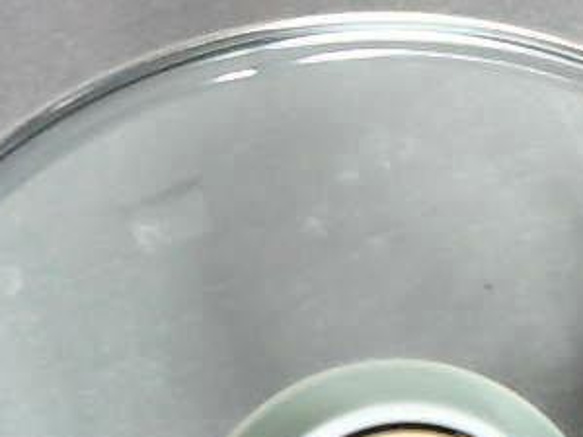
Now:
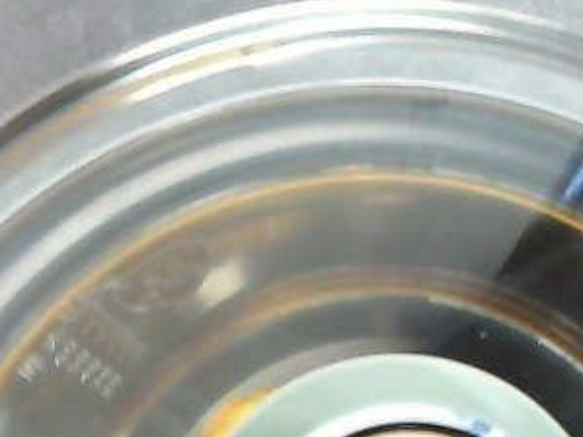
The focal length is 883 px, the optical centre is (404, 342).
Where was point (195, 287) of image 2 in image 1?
out of view
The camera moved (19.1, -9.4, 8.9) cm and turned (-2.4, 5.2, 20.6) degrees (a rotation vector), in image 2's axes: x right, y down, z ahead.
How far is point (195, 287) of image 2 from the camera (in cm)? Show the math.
Match in image 1: out of view, so can't triangulate
Depth ≈ 17.9 cm
